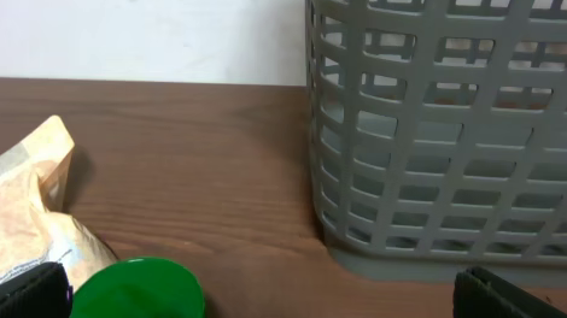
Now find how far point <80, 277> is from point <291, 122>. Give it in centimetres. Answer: 33.1 cm
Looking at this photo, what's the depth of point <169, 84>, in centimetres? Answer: 60.0 cm
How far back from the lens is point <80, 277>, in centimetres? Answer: 24.6 cm
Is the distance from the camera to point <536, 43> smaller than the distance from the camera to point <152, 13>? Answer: yes
